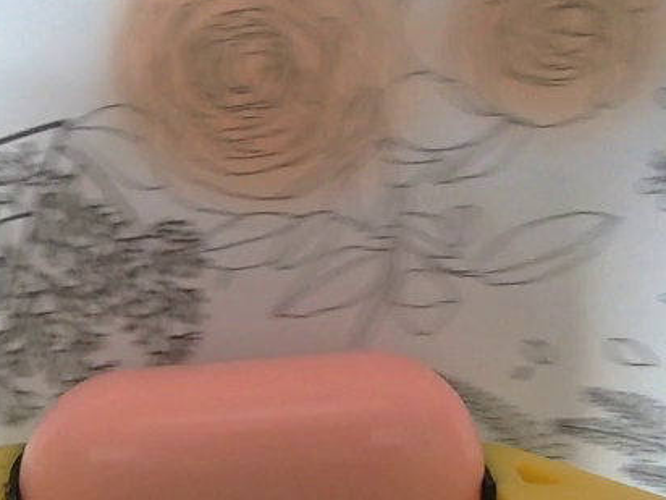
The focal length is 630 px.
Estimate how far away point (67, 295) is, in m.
0.096
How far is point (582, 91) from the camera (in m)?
0.088
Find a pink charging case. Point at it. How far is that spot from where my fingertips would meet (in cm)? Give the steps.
Where the fingertips would meet: at (251, 481), depth ≈ 9.3 cm
Pink charging case: at (295, 492), depth ≈ 7.0 cm
Ahead = object depth - fingertip depth = 7.0 - 9.3 = -2.3 cm
Right of the fingertips ≈ 0.5 cm
Down from the fingertips ≈ -0.7 cm
Straight-line distance = sqrt(ahead^2 + right^2 + down^2) = sqrt((-2.3)^2 + 0.5^2 + (-0.7)^2) = 2.5 cm
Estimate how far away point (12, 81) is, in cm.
9.2
